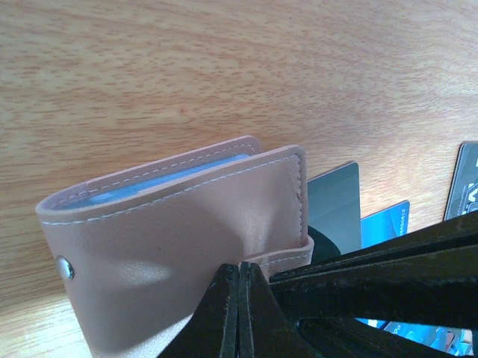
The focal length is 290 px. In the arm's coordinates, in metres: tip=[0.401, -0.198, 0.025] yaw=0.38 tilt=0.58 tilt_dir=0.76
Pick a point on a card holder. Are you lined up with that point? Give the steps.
Card holder: at (138, 253)
Spot straight below the gripper: (238, 279)
Gap right in the image ≈ -0.029 m
Gap up in the image ≈ 0.016 m
Image right, in the arm's axes = (cos(yaw), sin(yaw)) = (cos(0.38), sin(0.38)) = (0.929, 0.371)
Image up, in the arm's axes = (-sin(yaw), cos(yaw)) = (-0.371, 0.929)
Move = gap right × image right + gap up × image up = -0.029 × (0.929, 0.371) + 0.016 × (-0.371, 0.929) = (-0.033, 0.004) m
New position = tip + move = (0.401, -0.198) + (-0.033, 0.004) = (0.368, -0.194) m
Distance to move = √((-0.033)² + 0.004²) = 0.033 m
Lined up (within 0.02 m)? 0.033 ≥ 0.02, so no
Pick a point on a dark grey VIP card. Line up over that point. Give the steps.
Dark grey VIP card: at (334, 192)
Spot straight below the gripper: (238, 279)
Gap right in the image ≈ 0.061 m
Gap up in the image ≈ 0.016 m
Image right, in the arm's axes = (cos(yaw), sin(yaw)) = (cos(0.38), sin(0.38)) = (0.929, 0.371)
Image up, in the arm's axes = (-sin(yaw), cos(yaw)) = (-0.371, 0.929)
Move = gap right × image right + gap up × image up = 0.061 × (0.929, 0.371) + 0.016 × (-0.371, 0.929) = (0.051, 0.037) m
New position = tip + move = (0.401, -0.198) + (0.051, 0.037) = (0.452, -0.161) m
Distance to move = √(0.051² + 0.037²) = 0.063 m
Lined up before the move (within 0.02 m)? 0.063 ≥ 0.02, so no
